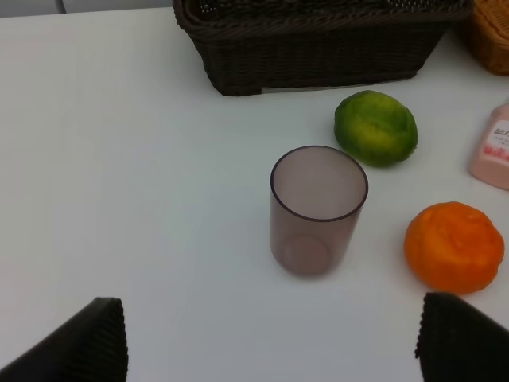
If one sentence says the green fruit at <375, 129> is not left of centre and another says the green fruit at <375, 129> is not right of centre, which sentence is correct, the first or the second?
the first
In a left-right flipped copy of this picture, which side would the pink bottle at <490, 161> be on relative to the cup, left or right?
left
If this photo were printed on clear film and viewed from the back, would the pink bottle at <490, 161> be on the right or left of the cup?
left
